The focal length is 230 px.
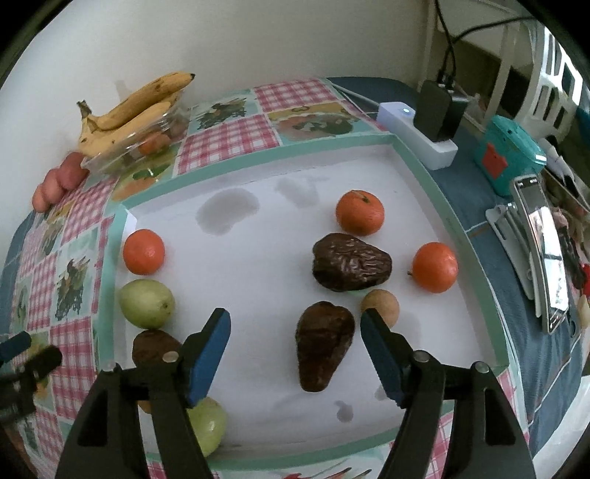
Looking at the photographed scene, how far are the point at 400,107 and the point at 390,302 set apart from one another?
0.870 feet

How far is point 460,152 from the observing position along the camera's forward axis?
9.06 inches

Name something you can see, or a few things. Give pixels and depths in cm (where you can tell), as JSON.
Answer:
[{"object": "white tray", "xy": [405, 202], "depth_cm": 18.4}, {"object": "small tan fruit", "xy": [381, 306]}, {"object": "white chair", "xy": [553, 84]}, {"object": "dark wrinkled fruit", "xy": [325, 342], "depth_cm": 11.5}, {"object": "stand", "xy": [514, 250]}]

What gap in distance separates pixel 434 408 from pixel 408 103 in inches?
16.95

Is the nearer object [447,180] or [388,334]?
[388,334]

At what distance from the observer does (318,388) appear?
0.371 feet

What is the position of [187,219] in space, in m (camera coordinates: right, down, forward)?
(-0.099, -0.031, 0.193)

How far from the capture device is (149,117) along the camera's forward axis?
224mm

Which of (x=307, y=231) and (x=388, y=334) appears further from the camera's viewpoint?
(x=307, y=231)

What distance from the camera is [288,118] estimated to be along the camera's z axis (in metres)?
0.269

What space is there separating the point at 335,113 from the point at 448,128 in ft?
0.516

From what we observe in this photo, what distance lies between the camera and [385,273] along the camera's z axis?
0.463 feet

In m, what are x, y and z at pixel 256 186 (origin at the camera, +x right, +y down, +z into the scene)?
(-0.035, -0.063, 0.203)

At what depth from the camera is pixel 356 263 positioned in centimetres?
13.3

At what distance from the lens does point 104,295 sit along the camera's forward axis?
139mm

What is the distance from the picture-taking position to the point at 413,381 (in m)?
0.063

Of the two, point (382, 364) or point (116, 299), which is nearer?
point (382, 364)

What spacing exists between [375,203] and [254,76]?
369 millimetres
